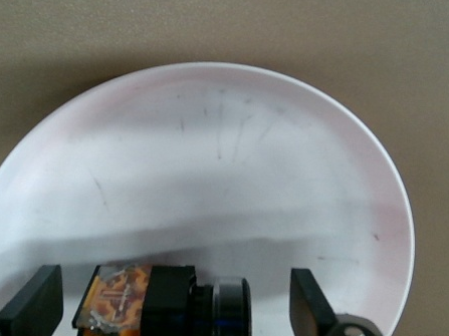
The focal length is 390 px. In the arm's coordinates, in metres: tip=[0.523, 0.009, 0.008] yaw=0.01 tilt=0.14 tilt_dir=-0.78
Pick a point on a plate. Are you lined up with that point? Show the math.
Plate: at (228, 170)
Where the gripper would land: (179, 277)
Error right in the picture: about 0.022 m
Error up in the picture: about 0.043 m
Picture right, in the arm's axes = (cos(yaw), sin(yaw)) = (cos(0.01), sin(0.01)) = (1.000, 0.010)
Picture up, in the arm's axes = (-sin(yaw), cos(yaw)) = (-0.010, 1.000)
Move = error right * picture right + error up * picture up = 0.022 * (1.000, 0.010) + 0.043 * (-0.010, 1.000) = (0.022, 0.043) m
New position = tip + move = (0.523, 0.009) + (0.022, 0.043) = (0.545, 0.052) m
Distance to move = sqrt(0.022^2 + 0.043^2) = 0.048 m
Lined up (within 0.02 m)? 0.048 >= 0.02, so no
